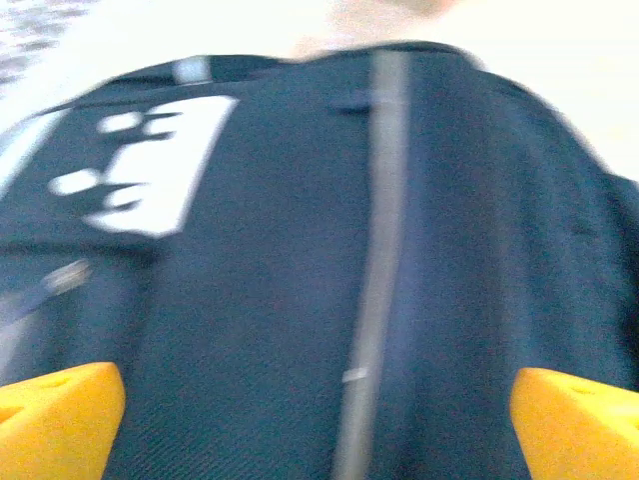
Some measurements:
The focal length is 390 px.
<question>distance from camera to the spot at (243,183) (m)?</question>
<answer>0.206 m</answer>
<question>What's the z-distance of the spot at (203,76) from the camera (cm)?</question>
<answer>30.8 cm</answer>
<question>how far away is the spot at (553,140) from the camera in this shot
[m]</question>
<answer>0.189 m</answer>
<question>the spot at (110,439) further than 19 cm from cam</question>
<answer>No</answer>
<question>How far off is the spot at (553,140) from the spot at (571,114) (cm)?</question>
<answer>13.3 cm</answer>
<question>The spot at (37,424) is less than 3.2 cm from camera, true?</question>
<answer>No</answer>
